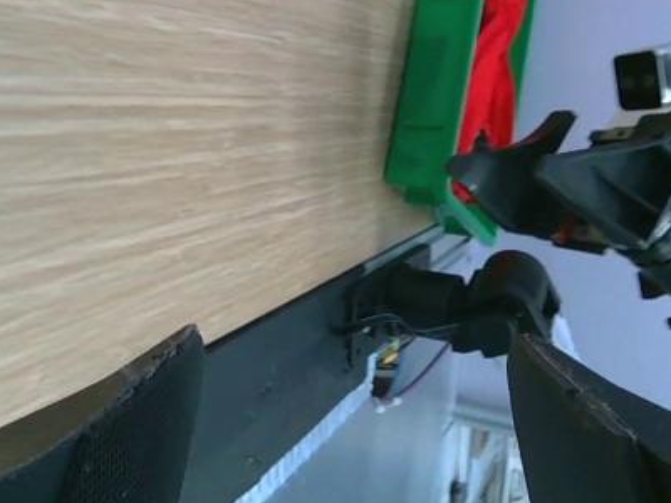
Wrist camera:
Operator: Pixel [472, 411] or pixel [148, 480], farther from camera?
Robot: pixel [472, 411]
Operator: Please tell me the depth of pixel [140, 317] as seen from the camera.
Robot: 0.314 m
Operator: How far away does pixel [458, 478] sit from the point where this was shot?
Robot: 1.054 m
